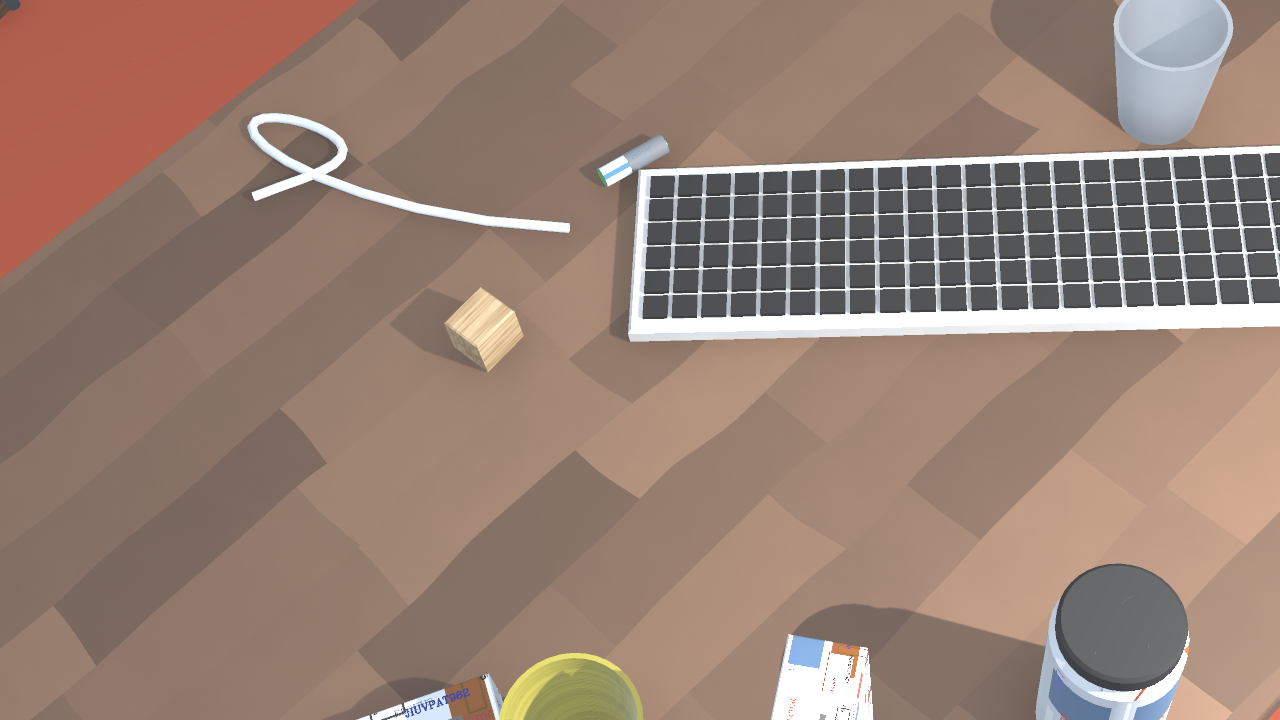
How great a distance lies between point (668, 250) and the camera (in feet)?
3.866

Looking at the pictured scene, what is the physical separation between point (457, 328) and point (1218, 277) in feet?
1.573

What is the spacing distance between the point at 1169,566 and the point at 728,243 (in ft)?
1.135

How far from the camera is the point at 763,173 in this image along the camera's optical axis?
1.199 m

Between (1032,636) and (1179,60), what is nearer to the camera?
(1032,636)

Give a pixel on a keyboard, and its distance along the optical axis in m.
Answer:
[959, 245], 1.150 m

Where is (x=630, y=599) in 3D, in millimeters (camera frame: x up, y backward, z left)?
(-144, -1077, 6)

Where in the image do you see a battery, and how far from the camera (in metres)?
(633, 160), 1.224 metres

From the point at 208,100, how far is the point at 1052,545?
141.8 centimetres

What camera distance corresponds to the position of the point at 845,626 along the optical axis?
3.445 ft

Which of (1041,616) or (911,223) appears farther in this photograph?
(911,223)

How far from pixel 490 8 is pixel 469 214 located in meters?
0.189

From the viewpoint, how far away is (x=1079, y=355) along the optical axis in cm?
111.8

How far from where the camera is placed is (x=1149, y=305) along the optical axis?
111.1cm

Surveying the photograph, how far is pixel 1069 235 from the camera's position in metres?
1.142

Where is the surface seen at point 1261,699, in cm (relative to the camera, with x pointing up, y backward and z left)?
(-18.9, -99.6, -34.5)

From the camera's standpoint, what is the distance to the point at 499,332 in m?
1.152

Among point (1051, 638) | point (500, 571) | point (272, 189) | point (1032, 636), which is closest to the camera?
point (1051, 638)

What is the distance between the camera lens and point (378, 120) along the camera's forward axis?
1.289m
